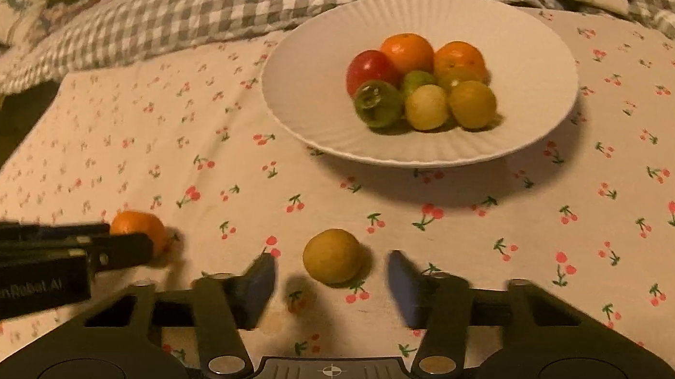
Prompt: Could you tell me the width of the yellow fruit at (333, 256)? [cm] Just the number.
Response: 2.8

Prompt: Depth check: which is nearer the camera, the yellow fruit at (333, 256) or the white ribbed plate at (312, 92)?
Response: yellow fruit

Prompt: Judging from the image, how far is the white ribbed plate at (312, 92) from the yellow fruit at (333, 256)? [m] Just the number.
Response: 0.127

